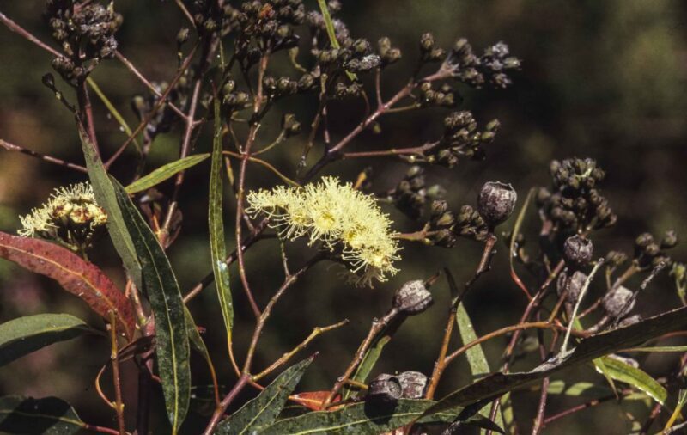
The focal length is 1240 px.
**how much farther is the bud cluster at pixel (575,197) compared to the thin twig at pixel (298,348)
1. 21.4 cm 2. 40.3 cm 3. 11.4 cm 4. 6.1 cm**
4

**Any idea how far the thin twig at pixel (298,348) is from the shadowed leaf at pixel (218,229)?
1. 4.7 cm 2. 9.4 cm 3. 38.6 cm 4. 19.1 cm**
1

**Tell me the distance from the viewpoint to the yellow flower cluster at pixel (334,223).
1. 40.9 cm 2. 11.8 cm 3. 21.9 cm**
1

